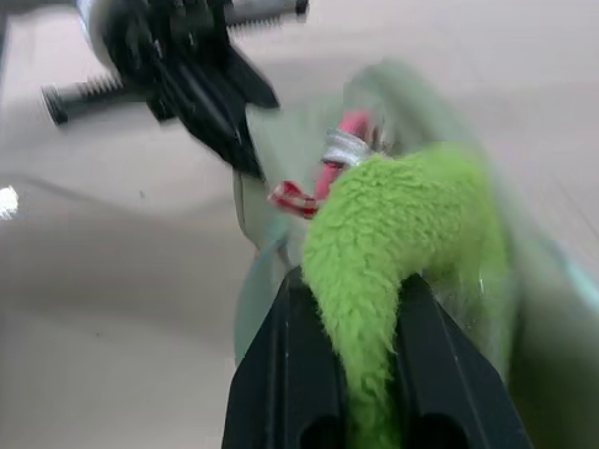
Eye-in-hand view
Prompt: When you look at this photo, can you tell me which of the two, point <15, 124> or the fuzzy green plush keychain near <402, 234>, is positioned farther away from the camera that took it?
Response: point <15, 124>

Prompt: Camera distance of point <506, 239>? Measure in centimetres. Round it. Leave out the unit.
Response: 10

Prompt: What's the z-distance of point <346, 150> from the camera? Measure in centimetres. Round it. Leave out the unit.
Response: 12

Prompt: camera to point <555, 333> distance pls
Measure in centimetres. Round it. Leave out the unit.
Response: 9

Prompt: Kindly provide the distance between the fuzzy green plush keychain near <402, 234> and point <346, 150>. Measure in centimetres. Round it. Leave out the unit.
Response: 4

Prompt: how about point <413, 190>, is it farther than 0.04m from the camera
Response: Yes.

